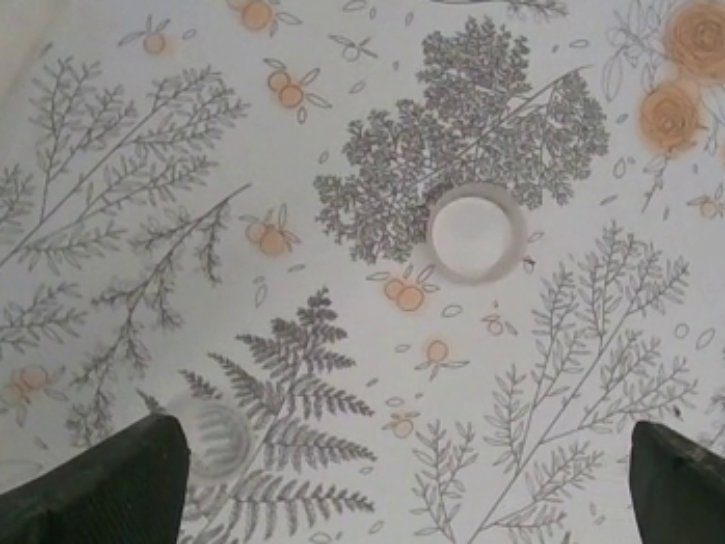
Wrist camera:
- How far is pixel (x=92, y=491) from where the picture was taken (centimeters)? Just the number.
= 9.7
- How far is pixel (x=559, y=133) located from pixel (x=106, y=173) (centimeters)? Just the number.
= 18.8
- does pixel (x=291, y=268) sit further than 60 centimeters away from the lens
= no
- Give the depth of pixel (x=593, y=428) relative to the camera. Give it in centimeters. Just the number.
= 33.2
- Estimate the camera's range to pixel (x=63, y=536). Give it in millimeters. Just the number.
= 91
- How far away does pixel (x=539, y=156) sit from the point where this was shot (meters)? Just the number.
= 0.349
